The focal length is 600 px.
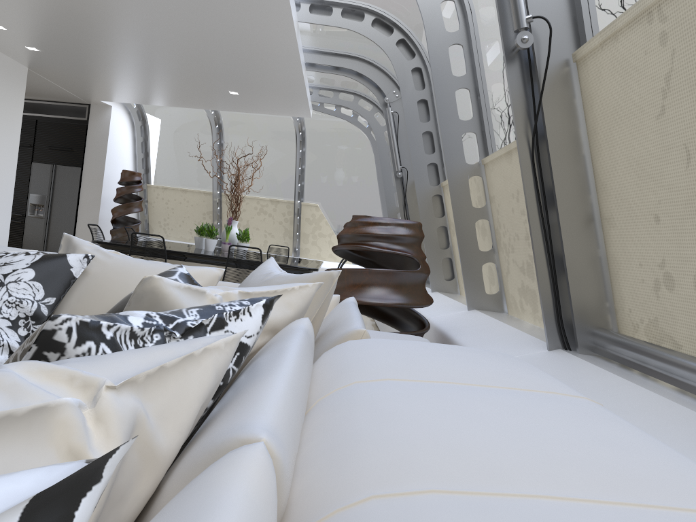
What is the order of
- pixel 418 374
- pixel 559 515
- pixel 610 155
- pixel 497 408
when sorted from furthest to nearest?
1. pixel 610 155
2. pixel 418 374
3. pixel 497 408
4. pixel 559 515

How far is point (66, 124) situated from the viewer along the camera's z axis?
10453mm

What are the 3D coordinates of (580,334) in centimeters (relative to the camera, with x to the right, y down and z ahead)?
(95, 30, 246)

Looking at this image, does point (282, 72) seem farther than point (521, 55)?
Yes

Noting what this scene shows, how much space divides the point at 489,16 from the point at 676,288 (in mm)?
2290

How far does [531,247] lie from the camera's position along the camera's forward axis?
332cm

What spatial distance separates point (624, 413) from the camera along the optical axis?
5.48 ft

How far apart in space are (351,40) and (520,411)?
6222 millimetres

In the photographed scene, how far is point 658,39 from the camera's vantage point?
5.95ft

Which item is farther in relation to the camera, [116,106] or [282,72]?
[116,106]

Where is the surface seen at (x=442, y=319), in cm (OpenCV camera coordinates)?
(62, 38, 393)

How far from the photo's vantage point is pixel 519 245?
353cm

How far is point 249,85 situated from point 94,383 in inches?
296

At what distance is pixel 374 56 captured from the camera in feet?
22.3

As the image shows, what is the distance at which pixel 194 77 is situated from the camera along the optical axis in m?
7.55

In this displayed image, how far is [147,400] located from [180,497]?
7.2 inches

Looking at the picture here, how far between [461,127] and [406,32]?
188cm

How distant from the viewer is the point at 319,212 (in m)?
10.7

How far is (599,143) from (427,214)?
3286 mm

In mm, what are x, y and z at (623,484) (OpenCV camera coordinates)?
(273, 222, 597)

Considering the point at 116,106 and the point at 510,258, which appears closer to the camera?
the point at 510,258

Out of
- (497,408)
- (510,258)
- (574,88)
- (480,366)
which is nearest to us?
(497,408)

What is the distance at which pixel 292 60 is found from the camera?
632 cm
